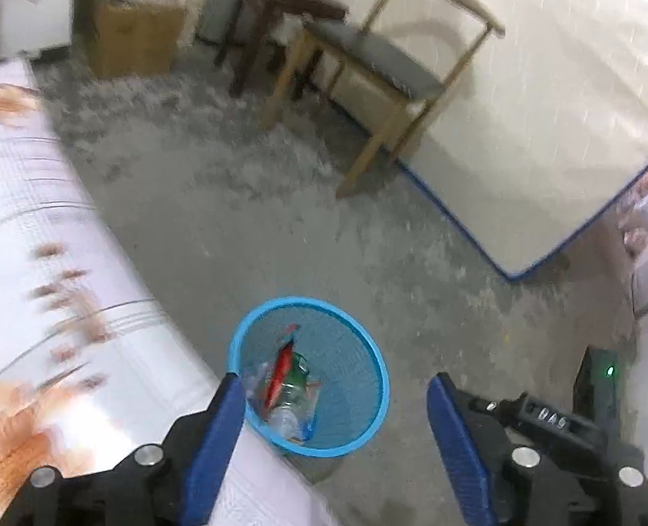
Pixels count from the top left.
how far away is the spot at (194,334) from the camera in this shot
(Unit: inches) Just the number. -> 27.4
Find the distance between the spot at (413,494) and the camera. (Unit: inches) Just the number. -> 27.0
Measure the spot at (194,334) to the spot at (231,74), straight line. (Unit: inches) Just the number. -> 41.6
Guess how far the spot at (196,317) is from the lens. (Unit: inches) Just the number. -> 28.3
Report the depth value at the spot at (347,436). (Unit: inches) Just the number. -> 20.6
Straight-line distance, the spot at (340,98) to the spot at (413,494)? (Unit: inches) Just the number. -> 53.6
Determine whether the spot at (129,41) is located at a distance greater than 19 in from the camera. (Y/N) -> Y
